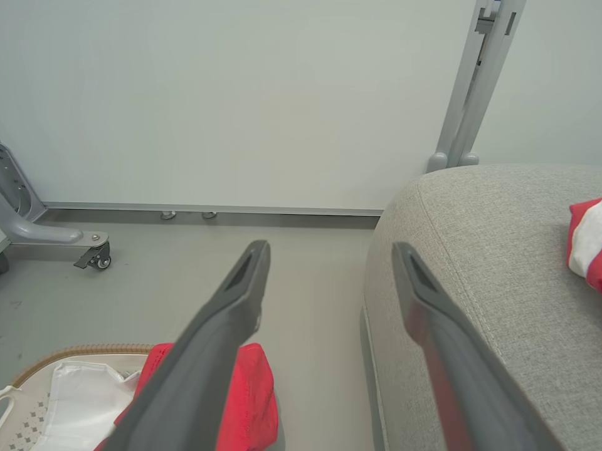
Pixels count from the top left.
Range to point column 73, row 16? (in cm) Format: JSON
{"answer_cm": 52.0}
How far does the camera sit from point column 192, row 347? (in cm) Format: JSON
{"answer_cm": 7.0}
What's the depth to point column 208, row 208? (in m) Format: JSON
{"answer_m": 0.770}
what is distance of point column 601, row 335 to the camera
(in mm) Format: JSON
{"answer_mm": 187}
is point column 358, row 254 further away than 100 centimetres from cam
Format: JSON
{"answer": false}
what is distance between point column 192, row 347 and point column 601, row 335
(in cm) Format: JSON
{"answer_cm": 25.8}
